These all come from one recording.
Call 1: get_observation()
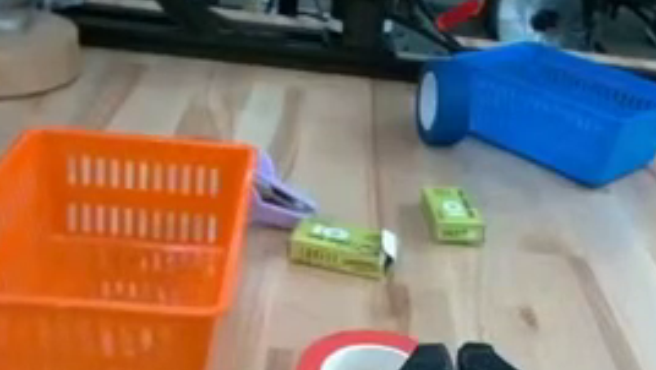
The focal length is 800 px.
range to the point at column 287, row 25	78.3 cm
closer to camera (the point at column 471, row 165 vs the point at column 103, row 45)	The point at column 471, row 165
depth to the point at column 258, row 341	35.7 cm
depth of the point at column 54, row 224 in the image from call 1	41.8 cm
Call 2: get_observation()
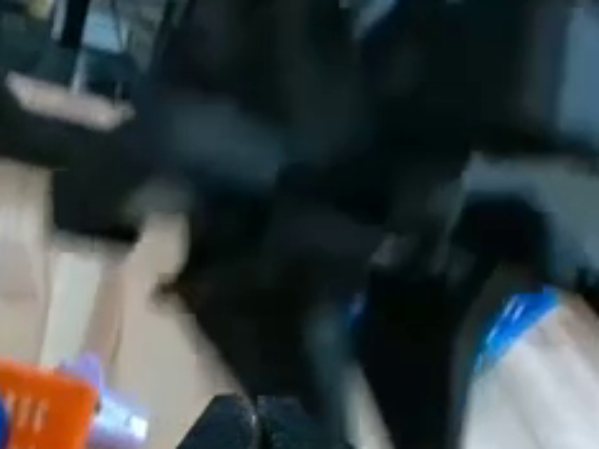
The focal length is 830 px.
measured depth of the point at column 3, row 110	61.8 cm
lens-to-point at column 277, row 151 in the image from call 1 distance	55.5 cm
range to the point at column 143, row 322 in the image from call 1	28.3 cm
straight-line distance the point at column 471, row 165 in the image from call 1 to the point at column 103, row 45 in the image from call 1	34.7 cm
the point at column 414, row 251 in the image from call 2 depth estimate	25.6 cm
